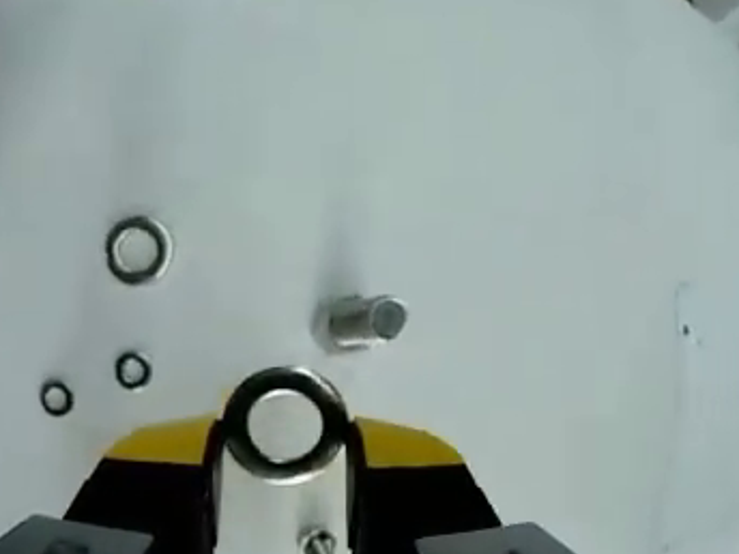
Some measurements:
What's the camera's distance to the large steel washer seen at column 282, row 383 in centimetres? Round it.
13
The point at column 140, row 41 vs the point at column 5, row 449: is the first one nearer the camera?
no
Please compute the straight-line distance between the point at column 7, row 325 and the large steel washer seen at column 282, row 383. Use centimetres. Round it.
16
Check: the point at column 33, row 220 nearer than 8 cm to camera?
no
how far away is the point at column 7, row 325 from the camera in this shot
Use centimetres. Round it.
18
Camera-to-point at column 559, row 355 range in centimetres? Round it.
29
